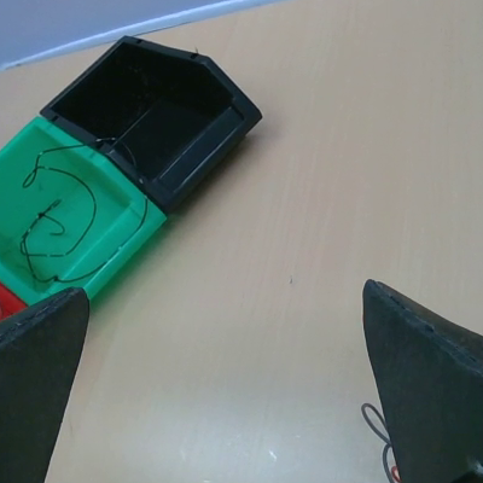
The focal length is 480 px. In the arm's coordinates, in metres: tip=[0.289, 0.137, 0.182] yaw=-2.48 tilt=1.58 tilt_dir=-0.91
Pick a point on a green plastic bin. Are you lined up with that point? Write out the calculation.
Green plastic bin: pixel (13, 209)
Spot straight below the gripper: (347, 442)
Offset right in the image ≈ -0.276 m
Offset up in the image ≈ 0.234 m
Image right, in the arm's axes = (cos(yaw), sin(yaw)) = (cos(-2.48), sin(-2.48)) = (-0.789, -0.614)
Image up, in the arm's axes = (-sin(yaw), cos(yaw)) = (0.614, -0.789)
Move = offset right × image right + offset up × image up = -0.276 × (-0.789, -0.614) + 0.234 × (0.614, -0.789) = (0.361, -0.015) m
Goal = tip + move = (0.289, 0.137) + (0.361, -0.015) = (0.650, 0.122) m
Length of the move = √(0.361² + (-0.015)²) = 0.361 m
Lined up (within 0.02 m)? 0.361 ≥ 0.02, so no
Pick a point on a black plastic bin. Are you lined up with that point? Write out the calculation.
Black plastic bin: pixel (158, 109)
Spot straight below the gripper: (347, 442)
Offset right in the image ≈ -0.144 m
Offset up in the image ≈ 0.353 m
Image right, in the arm's axes = (cos(yaw), sin(yaw)) = (cos(-2.48), sin(-2.48)) = (-0.789, -0.614)
Image up, in the arm's axes = (-sin(yaw), cos(yaw)) = (0.614, -0.789)
Move = offset right × image right + offset up × image up = -0.144 × (-0.789, -0.614) + 0.353 × (0.614, -0.789) = (0.330, -0.190) m
Goal = tip + move = (0.289, 0.137) + (0.330, -0.190) = (0.619, -0.053) m
Length of the move = √(0.330² + (-0.190)²) = 0.381 m
Lined up (within 0.02 m)? 0.381 ≥ 0.02, so no
